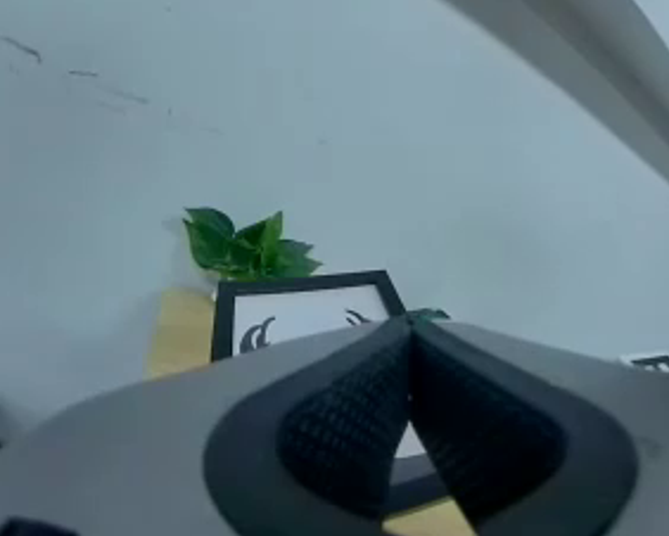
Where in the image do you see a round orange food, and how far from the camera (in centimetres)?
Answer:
not found
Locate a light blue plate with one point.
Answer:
no light blue plate in view
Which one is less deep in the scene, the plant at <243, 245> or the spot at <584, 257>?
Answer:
plant at <243, 245>
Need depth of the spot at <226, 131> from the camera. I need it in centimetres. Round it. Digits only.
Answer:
50
